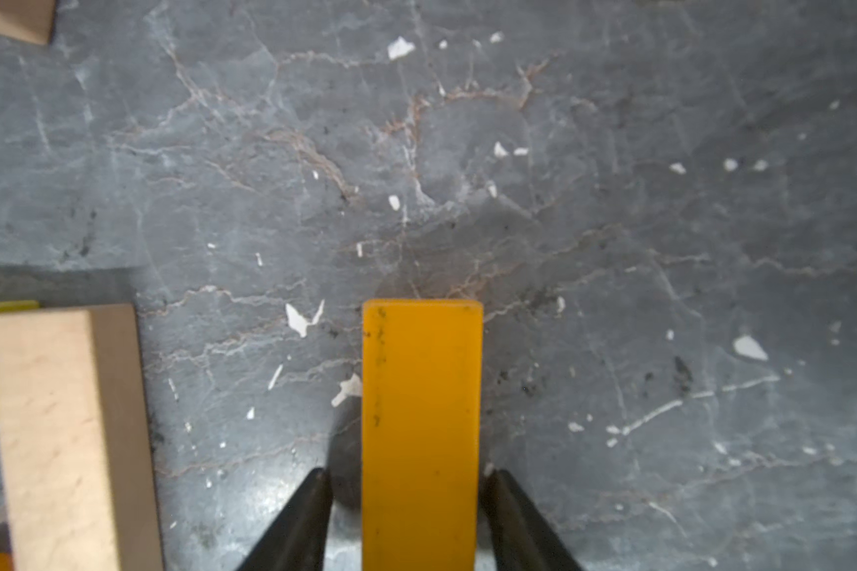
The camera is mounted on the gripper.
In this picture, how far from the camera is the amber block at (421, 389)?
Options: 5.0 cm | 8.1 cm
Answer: 8.1 cm
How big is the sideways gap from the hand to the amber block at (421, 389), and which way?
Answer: right by 0.1 cm
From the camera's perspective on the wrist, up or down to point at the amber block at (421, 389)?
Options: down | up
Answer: up
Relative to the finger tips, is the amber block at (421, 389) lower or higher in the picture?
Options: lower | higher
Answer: higher
